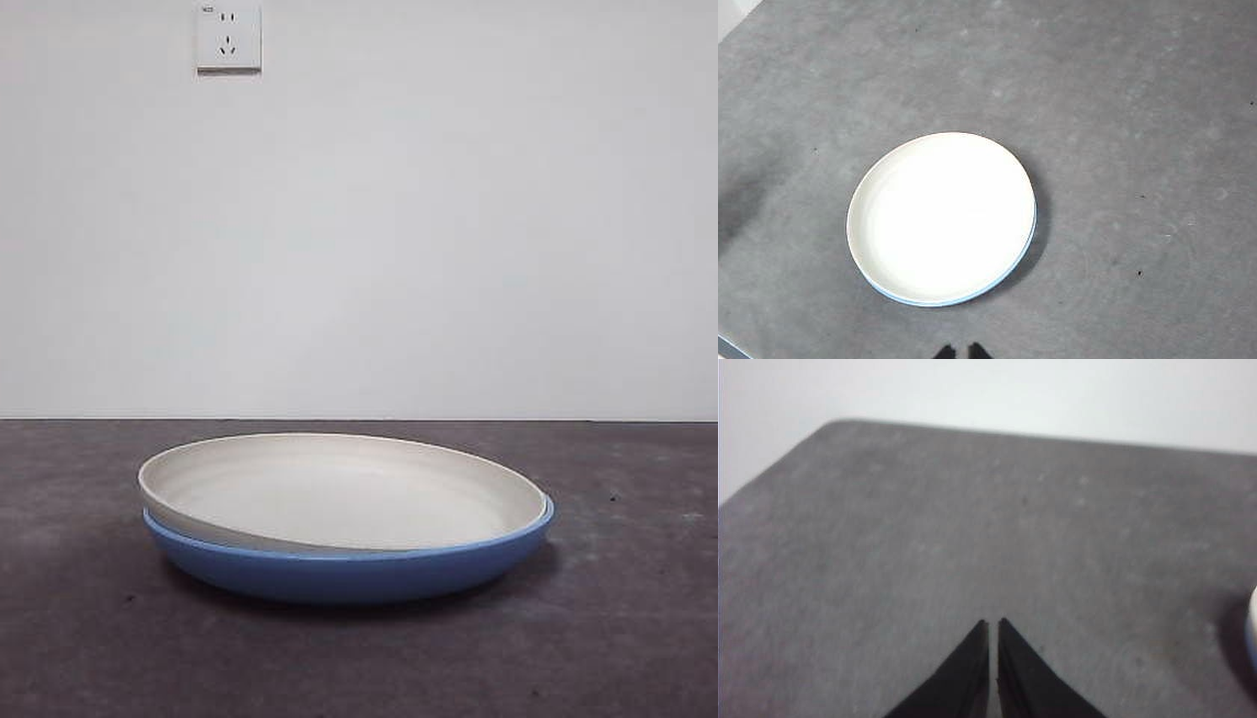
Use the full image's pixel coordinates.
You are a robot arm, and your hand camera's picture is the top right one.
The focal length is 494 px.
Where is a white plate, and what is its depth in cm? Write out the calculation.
Position in the image: (942, 216)
Opposite edges: (855, 263), (1028, 176)
Size in the image = sqrt((1028 - 855)^2 + (263 - 176)^2) = 194 px
True size: about 20.2 cm
Depth = focal length * true size / size in the image = 494 * 20.2 / 194 = 51.4 cm
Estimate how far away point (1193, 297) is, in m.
0.444
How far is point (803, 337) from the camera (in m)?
0.516
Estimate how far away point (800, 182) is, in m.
0.626
